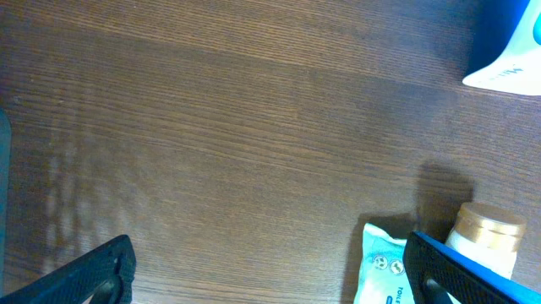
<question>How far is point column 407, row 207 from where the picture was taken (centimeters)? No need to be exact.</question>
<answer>29</answer>
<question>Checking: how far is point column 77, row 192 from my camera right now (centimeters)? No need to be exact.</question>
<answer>29</answer>
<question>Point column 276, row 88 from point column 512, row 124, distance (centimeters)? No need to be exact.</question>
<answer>25</answer>
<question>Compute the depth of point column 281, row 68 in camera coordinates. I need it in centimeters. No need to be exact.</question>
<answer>28</answer>
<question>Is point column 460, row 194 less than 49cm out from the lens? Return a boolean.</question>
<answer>true</answer>
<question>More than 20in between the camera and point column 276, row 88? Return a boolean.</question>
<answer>false</answer>
